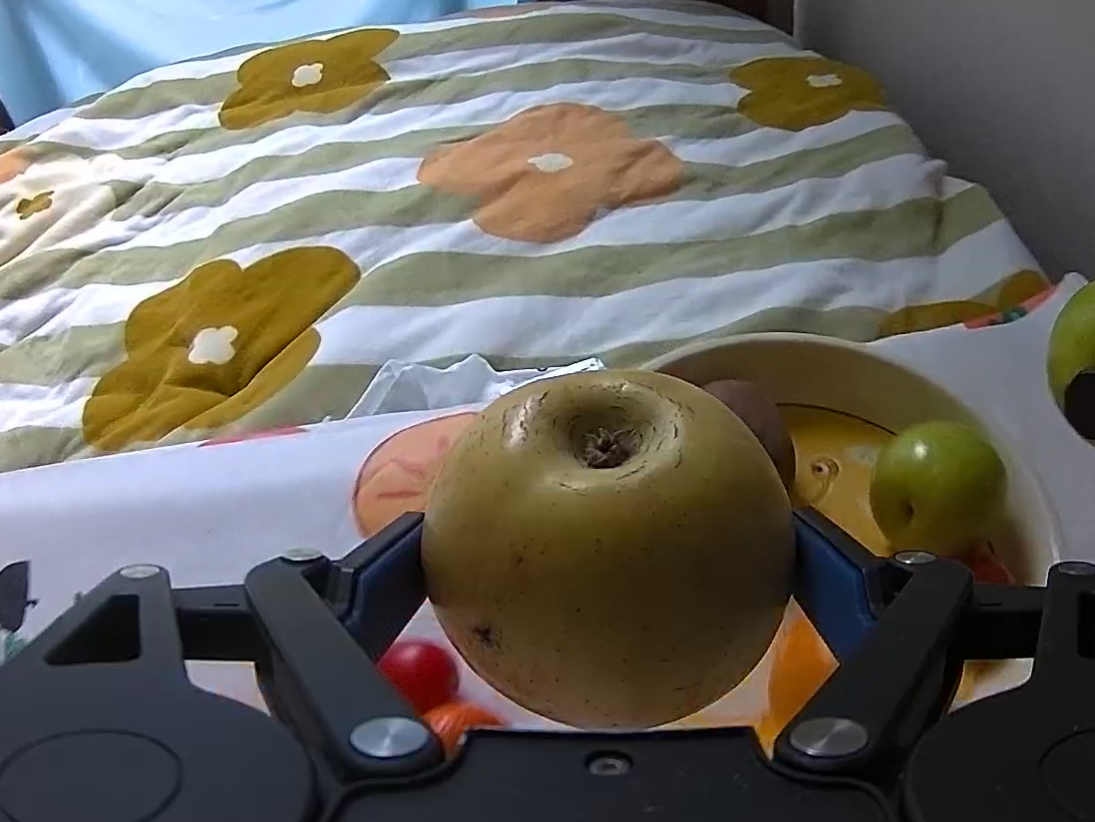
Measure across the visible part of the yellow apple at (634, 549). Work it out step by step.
Real size ~ 6.2 cm
Edge pixels: (422, 549), (793, 549)
Size in the image = 793 - 422 = 371 px
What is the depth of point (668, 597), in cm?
10.7
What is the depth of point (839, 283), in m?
0.675
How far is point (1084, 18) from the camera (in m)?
0.714
